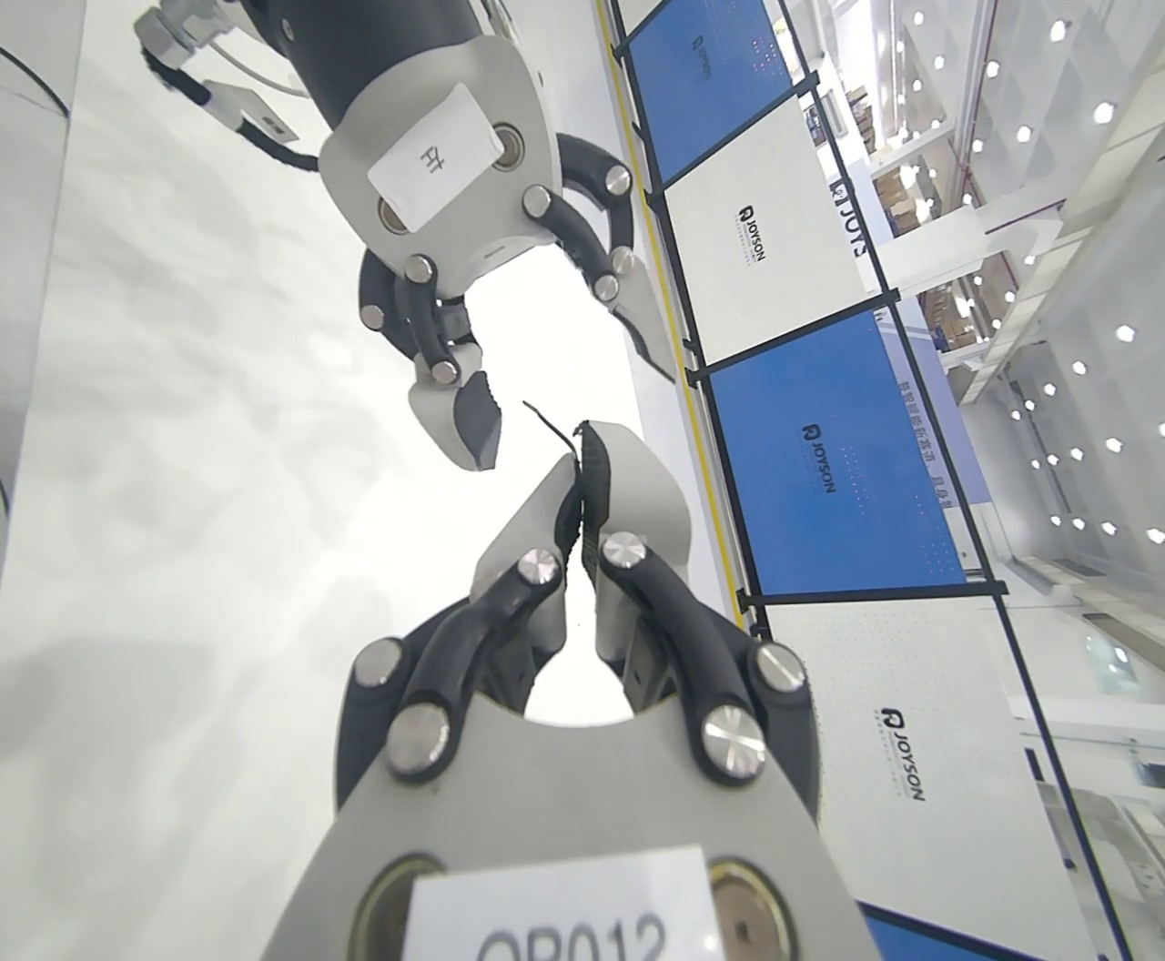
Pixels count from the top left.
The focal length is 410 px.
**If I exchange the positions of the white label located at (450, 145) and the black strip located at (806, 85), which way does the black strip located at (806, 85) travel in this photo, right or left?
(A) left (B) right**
A

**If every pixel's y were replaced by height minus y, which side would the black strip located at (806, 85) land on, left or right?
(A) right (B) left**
A

